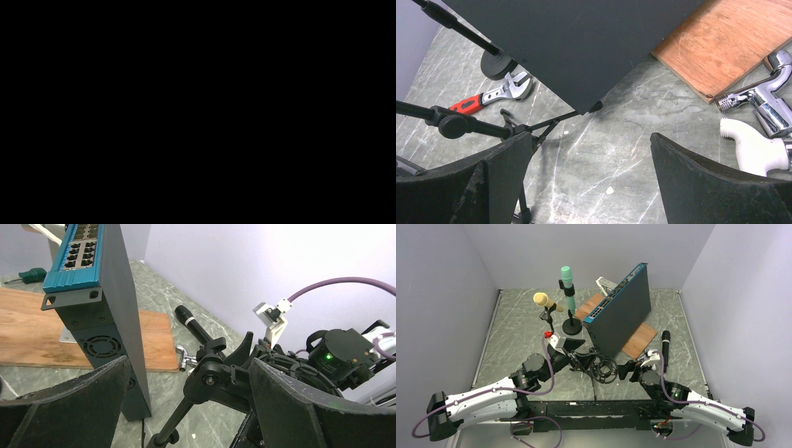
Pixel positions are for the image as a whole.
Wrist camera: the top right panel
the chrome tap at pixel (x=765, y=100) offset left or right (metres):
0.17 right
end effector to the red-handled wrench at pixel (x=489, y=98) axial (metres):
0.19
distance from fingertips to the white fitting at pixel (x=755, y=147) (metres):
0.16
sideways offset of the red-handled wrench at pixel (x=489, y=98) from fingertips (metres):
0.21 left
